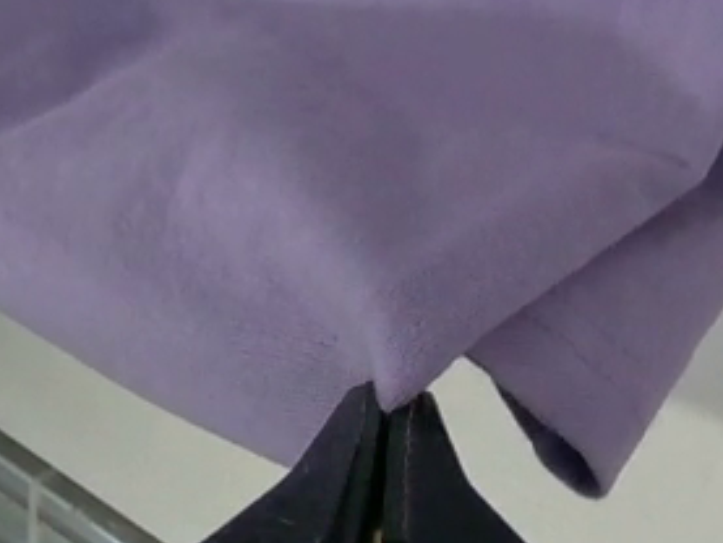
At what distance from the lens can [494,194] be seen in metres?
0.154

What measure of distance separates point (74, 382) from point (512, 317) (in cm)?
25.8

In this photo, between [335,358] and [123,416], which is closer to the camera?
[335,358]

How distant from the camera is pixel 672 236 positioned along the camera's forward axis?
165 millimetres

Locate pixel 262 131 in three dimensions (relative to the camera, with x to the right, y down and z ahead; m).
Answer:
(-0.015, -0.022, 0.162)

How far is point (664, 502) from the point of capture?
246 millimetres

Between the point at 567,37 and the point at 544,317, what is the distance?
0.209 feet

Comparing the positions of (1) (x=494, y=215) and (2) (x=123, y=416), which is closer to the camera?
(1) (x=494, y=215)

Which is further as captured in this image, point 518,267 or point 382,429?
point 518,267

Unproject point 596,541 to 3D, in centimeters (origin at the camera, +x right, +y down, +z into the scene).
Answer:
(6.1, 7.0, 26.1)

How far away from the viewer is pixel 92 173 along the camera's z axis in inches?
6.94

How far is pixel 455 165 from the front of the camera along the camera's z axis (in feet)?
0.523

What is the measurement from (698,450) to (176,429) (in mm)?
180

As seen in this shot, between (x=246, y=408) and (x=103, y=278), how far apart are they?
3.4 cm

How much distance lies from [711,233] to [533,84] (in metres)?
0.043

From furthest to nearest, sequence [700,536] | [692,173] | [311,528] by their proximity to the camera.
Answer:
[700,536] > [692,173] > [311,528]

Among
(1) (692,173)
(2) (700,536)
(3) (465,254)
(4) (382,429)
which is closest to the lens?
(4) (382,429)

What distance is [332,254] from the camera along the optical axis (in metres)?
0.147

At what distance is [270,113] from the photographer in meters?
0.165

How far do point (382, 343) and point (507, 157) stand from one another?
0.043 m

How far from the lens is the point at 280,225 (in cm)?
15.4

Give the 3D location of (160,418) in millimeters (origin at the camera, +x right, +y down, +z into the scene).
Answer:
(-67, 50, 351)

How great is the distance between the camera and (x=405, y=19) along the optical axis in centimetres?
20.9
